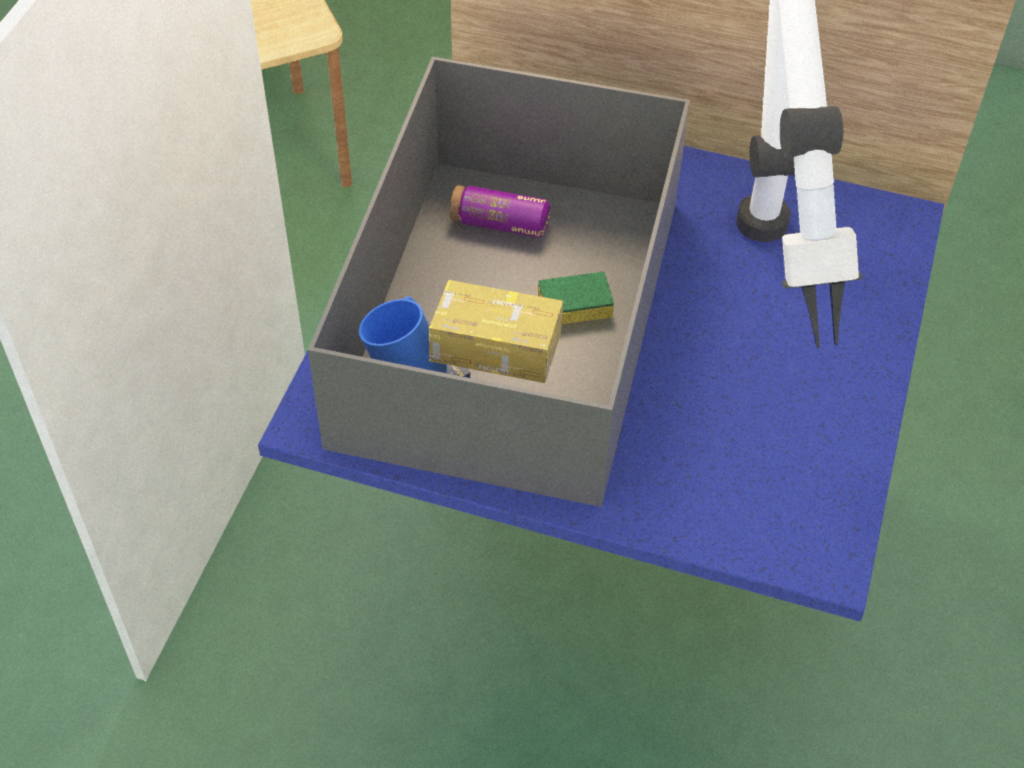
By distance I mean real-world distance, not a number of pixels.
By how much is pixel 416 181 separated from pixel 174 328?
1.845 ft

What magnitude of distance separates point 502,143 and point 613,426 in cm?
63.1

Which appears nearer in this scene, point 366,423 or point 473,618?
point 366,423

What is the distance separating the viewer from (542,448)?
6.450 ft

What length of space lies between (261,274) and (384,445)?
3.230 feet

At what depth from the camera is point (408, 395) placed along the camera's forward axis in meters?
1.945

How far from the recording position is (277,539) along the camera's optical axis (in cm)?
307.9

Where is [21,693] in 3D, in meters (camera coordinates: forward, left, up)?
(2.858, 0.941, -0.594)

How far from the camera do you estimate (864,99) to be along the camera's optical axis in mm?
2398

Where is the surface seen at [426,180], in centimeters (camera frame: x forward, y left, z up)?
(238.5, 13.7, 32.6)

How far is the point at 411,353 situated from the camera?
1.980 meters

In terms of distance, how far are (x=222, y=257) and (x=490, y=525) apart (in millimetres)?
813

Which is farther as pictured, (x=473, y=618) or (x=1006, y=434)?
(x=1006, y=434)

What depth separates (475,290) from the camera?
6.614ft

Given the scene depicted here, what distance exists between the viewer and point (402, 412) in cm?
197.8

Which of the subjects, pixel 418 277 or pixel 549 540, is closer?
pixel 418 277

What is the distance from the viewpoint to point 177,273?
2.547 m
